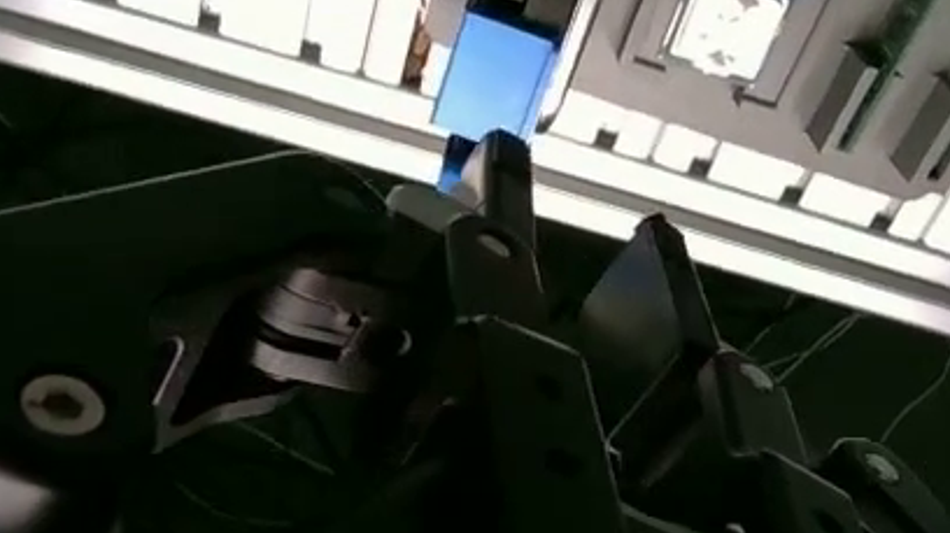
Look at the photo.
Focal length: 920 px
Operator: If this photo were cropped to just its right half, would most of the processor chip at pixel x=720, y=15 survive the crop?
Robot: yes
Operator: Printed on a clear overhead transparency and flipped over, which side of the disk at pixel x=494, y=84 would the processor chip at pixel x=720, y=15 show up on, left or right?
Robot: left
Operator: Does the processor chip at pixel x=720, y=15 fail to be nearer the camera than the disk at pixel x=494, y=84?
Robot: yes
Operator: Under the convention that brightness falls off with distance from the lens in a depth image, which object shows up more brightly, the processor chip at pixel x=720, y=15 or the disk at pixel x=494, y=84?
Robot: the disk
